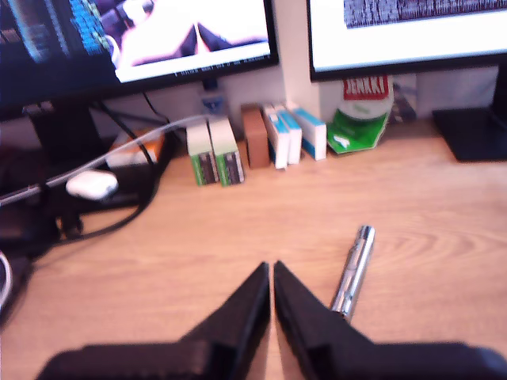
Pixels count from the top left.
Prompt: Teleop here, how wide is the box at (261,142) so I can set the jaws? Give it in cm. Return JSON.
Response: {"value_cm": 3.1}

